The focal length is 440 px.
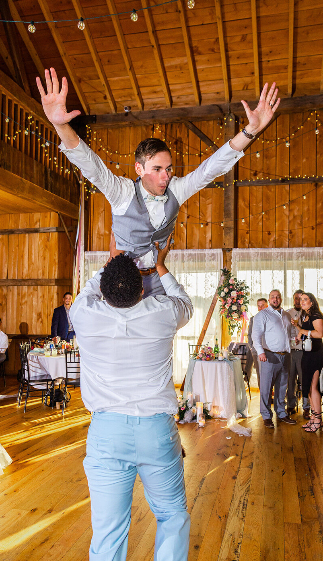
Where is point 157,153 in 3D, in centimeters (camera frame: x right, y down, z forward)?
(-2, -60, 207)

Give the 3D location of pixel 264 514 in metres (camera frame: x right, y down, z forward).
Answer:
(0.78, 1.77, 3.37)

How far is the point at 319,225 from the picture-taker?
28.8 ft

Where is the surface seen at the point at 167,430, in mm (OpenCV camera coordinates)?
(28, 646, 1911)

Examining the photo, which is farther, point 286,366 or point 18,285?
point 18,285

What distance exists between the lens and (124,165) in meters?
9.88

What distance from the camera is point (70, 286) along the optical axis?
10021 mm

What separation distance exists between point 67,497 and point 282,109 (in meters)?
8.06

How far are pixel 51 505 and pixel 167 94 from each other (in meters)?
7.98

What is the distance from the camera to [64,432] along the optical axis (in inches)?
219

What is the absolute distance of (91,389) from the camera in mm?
1963

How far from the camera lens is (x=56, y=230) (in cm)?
956

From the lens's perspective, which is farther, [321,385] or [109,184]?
[321,385]

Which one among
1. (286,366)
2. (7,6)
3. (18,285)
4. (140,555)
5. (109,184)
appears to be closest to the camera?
(109,184)

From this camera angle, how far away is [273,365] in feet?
19.5

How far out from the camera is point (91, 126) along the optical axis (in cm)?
987

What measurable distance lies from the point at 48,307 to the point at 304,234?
555 cm

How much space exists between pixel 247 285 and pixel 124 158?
12.9ft

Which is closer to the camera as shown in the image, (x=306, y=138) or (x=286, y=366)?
(x=286, y=366)

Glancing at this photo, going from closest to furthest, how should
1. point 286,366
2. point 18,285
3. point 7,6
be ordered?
point 286,366, point 7,6, point 18,285

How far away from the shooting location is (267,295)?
889 centimetres

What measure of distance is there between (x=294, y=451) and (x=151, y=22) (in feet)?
24.2

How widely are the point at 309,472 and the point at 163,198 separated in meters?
3.40
